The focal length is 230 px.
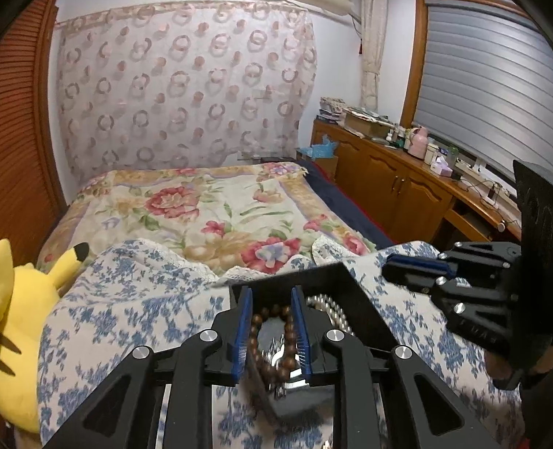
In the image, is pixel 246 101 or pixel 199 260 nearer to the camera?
pixel 199 260

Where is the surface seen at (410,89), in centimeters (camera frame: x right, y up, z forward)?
(113.9, 116.9, 140.6)

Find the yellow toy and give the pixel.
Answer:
(14,317)

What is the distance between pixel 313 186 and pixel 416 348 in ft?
3.54

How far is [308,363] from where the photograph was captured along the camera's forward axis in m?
0.07

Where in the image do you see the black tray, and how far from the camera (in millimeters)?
(350, 280), 229 millimeters

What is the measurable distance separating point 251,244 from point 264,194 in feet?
1.30

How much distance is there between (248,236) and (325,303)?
0.57 m

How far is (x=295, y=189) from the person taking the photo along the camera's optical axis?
116.0 cm

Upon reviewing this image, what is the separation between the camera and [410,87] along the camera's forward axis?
139.7 centimetres

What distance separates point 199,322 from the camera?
0.720 feet

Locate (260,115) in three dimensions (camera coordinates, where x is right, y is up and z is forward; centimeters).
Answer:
(-13.6, 97.9, 185.6)

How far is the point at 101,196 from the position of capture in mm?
844

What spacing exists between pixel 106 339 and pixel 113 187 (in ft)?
3.42

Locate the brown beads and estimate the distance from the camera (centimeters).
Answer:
(270, 368), 16.6 centimeters

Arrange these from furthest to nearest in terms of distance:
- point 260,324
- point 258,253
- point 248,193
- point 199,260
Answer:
point 248,193
point 258,253
point 199,260
point 260,324

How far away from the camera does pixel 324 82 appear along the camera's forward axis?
6.165 feet

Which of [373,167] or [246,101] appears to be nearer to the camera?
[373,167]

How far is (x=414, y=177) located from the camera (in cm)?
122.8

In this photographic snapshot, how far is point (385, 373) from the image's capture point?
5.9cm
